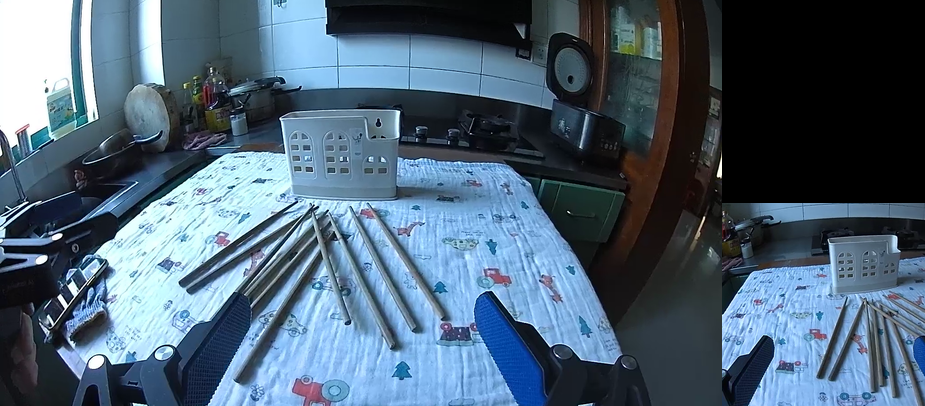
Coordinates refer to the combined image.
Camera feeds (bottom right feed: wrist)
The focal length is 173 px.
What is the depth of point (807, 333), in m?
0.337
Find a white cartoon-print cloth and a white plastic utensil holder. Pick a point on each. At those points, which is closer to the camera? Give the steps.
White cartoon-print cloth: at (791, 402), depth ≈ 20.6 cm
White plastic utensil holder: at (863, 264), depth ≈ 43.9 cm
Comparison: 20.6 < 43.9
Answer: white cartoon-print cloth
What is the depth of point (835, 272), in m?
0.445
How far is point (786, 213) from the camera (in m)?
1.125
